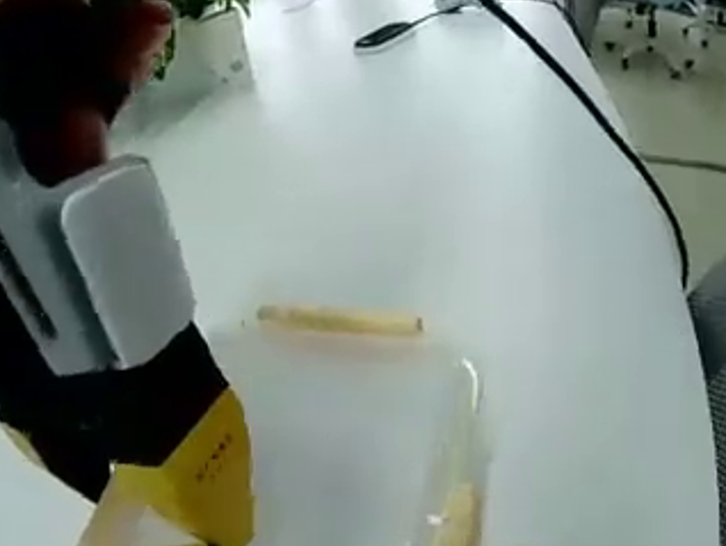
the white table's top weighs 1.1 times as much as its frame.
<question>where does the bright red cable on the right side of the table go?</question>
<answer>the cable there is black, not red, and it runs along the table's right edge.</answer>
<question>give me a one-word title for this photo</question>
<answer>workspace</answer>
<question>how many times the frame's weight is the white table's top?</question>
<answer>the table's top weighs 1.1 times as much as its frame.</answer>
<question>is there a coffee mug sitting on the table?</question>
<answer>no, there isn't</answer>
<question>Can you tell if the spot at <405, 71> is closer to the camera than the spot at <297, 181>?</question>
<answer>No.</answer>
<question>Give the depth of the spot at <14, 238> relative to the camera.</question>
<answer>About 6.0 cm from the camera.</answer>
